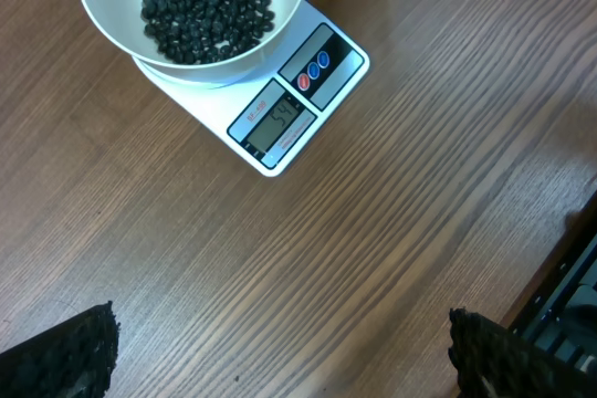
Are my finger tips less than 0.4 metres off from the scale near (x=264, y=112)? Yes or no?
Yes.

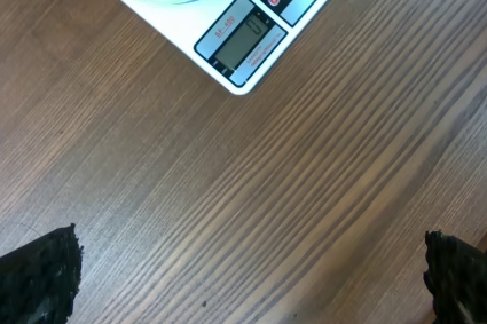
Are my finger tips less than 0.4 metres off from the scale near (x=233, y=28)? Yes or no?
Yes.

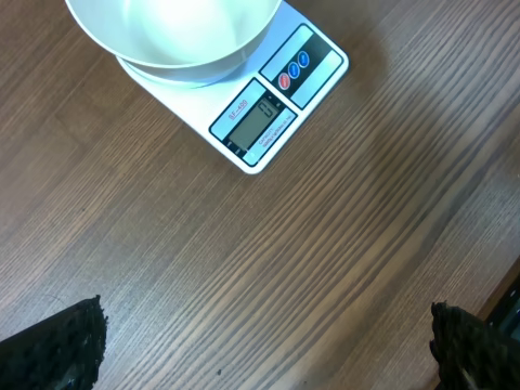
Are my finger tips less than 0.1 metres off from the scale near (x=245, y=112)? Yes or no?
No.

